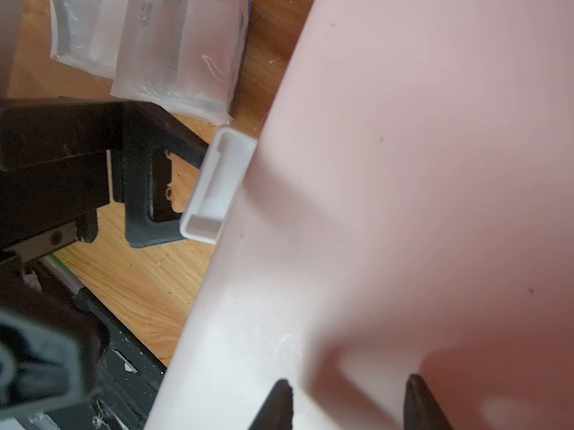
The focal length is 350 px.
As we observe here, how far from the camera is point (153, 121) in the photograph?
6.90 inches

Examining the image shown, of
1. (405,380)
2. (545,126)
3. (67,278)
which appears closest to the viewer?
(545,126)

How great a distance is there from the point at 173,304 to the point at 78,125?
196mm

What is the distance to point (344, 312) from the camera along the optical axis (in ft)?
0.334

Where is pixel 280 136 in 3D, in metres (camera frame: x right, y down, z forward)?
(-0.001, -0.022, 0.107)

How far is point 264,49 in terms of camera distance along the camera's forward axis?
0.906 feet

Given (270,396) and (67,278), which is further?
(67,278)

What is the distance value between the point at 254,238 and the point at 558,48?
0.312 ft

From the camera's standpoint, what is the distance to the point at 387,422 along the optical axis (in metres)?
0.098

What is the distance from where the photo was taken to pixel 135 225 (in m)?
0.181

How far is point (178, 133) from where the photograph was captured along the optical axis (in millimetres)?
175

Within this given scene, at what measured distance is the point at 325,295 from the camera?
0.341 ft

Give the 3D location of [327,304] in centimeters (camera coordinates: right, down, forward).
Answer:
(1.3, 2.4, 10.4)

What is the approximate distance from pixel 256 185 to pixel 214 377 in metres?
0.059

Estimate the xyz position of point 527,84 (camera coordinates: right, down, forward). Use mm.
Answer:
(59, -30, 76)

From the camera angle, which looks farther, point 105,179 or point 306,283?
point 105,179

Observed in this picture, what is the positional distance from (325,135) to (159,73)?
0.248 m

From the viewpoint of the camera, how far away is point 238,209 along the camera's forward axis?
11.6cm

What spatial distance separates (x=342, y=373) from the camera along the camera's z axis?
0.103 meters

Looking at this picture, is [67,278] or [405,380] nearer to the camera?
[405,380]

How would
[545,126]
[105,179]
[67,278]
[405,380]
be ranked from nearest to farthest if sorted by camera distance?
[545,126], [405,380], [105,179], [67,278]

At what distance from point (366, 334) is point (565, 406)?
0.173ft

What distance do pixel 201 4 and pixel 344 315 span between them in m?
0.276
